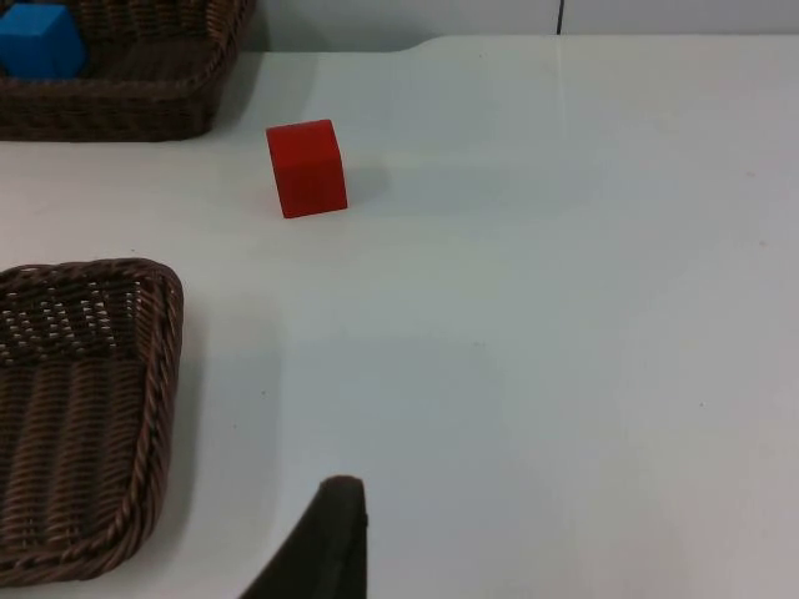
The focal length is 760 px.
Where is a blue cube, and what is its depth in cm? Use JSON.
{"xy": [40, 38], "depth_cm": 61.9}
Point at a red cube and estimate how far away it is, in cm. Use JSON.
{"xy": [303, 149], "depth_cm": 53.7}
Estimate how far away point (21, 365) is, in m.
0.479
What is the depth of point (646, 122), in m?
0.624
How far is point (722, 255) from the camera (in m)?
0.524
